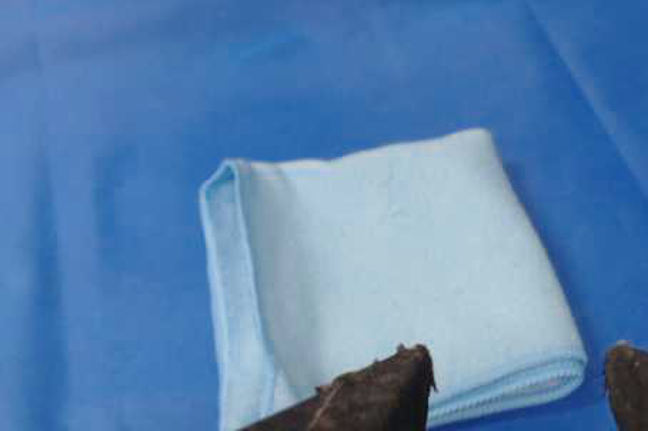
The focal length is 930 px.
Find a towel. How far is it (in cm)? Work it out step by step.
Position in the image: (347, 259)
Endpoints: (213, 308), (550, 265)
Span in the image = √((550 − 213)² + (308 − 265)²) = 340 px
Real span ≈ 14.4 cm
Depth = focal length × real span ÷ span in the image = 930 × 14.4 ÷ 340 = 39.4 cm
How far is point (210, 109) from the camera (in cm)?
49.9
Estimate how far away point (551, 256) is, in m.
0.421
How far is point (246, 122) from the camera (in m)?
0.492
